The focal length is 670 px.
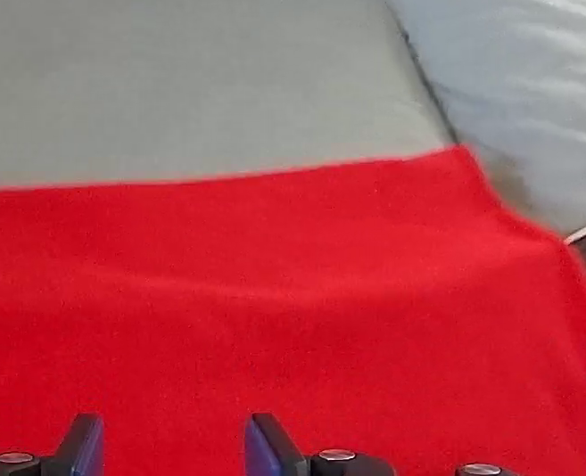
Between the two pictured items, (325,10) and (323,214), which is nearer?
(323,214)

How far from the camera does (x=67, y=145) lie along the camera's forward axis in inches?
14.12

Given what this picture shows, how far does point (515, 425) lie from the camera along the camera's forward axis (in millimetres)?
283

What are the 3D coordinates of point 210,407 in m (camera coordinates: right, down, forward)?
(-0.030, 0.064, 0.242)

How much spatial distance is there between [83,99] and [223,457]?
0.257m

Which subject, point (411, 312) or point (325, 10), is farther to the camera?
point (325, 10)

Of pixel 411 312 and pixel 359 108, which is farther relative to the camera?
pixel 359 108

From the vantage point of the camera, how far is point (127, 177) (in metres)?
0.355

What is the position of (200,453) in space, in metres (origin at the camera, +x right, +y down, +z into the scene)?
(-0.032, 0.077, 0.228)

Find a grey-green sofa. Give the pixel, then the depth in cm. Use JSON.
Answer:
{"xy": [14, 63], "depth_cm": 40.0}

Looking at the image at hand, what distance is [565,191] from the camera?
0.444 m

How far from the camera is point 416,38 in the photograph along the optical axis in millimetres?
593

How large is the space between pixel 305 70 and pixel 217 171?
15.1 cm

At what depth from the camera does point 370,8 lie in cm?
61.6

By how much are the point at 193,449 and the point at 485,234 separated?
230mm

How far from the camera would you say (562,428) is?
0.955ft

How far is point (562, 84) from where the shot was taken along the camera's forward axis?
0.502 metres

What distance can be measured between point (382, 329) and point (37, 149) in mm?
212

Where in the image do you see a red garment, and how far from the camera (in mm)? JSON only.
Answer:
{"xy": [193, 322], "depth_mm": 267}

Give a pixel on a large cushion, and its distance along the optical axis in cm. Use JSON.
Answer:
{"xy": [576, 45], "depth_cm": 52.8}
